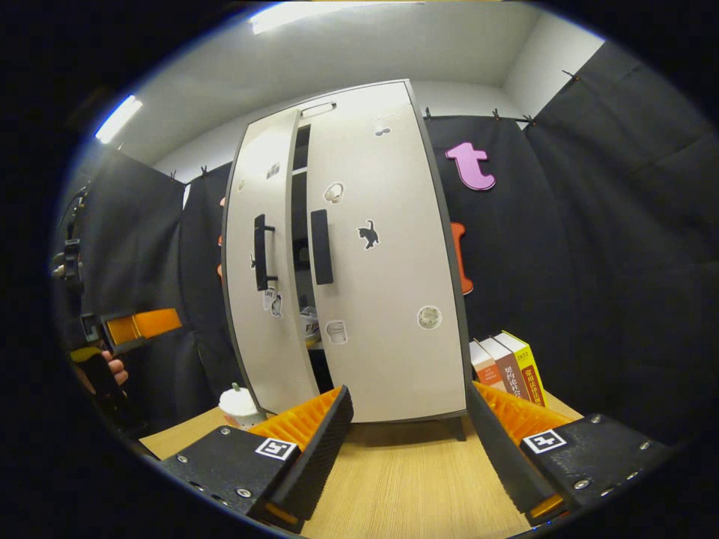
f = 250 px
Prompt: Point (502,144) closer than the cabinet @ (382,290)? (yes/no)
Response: No.

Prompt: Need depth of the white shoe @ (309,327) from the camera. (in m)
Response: 0.486

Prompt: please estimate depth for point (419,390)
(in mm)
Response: 402

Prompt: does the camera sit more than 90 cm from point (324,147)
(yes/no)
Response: No.

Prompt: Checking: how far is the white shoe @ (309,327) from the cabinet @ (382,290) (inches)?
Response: 7.2

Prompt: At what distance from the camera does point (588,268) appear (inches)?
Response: 23.5

